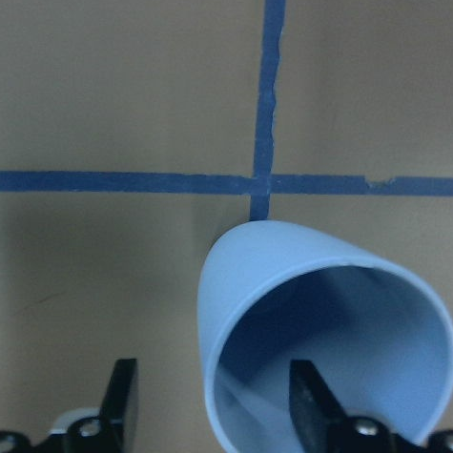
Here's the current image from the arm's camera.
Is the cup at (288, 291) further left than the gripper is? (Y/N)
N
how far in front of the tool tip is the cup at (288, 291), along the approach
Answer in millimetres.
76
